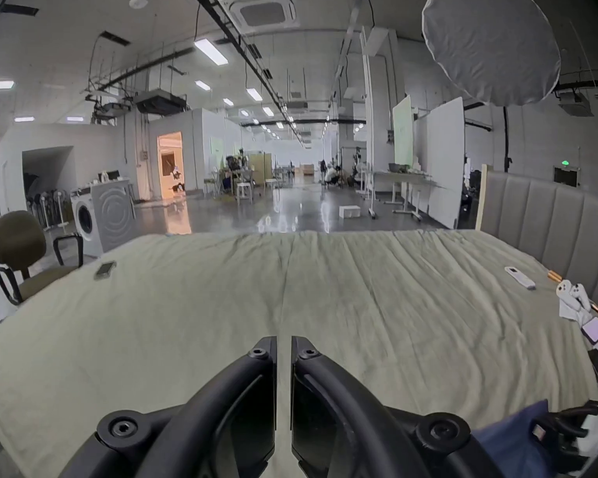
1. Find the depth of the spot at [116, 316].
The camera is 0.40 meters from the spot at [116, 316].
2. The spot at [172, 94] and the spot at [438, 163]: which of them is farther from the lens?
The spot at [172, 94] is farther.
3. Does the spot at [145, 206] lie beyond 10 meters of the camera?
No
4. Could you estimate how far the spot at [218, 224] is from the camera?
Looks like 3.41 meters.
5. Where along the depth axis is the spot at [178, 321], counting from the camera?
It's roughly 0.42 meters from the lens.
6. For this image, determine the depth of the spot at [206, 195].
I'd estimate 6.13 meters.
